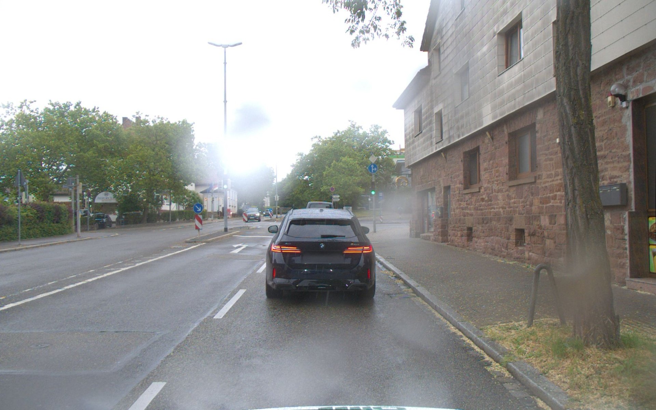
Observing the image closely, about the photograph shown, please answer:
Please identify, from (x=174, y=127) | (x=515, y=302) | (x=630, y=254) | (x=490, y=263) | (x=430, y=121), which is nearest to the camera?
(x=515, y=302)

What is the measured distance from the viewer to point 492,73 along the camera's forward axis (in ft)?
49.5

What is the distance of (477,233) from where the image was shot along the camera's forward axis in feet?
55.6

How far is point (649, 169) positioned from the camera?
9.11 meters

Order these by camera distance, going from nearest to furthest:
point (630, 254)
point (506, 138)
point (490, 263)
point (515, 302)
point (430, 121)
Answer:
1. point (515, 302)
2. point (630, 254)
3. point (490, 263)
4. point (506, 138)
5. point (430, 121)

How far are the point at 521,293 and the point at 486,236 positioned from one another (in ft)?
23.7

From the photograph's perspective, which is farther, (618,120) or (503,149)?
(503,149)

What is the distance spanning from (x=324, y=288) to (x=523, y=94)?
24.4ft

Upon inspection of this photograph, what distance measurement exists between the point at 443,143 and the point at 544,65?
8239mm

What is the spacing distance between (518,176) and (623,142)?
497 centimetres

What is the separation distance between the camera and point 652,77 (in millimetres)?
8748

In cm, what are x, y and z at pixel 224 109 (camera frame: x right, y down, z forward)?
(-614, -496, 3131)

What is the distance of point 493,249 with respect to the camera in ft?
50.9

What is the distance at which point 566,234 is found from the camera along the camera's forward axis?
11380 millimetres

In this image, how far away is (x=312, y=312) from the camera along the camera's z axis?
8.47 metres

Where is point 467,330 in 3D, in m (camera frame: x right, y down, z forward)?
(1.70, 1.56, 7.02)

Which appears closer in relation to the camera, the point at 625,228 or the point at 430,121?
the point at 625,228

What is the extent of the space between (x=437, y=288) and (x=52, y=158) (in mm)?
55440

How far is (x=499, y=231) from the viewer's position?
1506 cm

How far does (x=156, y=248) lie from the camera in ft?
65.2

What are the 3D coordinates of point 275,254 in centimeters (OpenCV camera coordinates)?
(-90, 78, 857)

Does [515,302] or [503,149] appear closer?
[515,302]

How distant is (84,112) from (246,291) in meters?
51.8
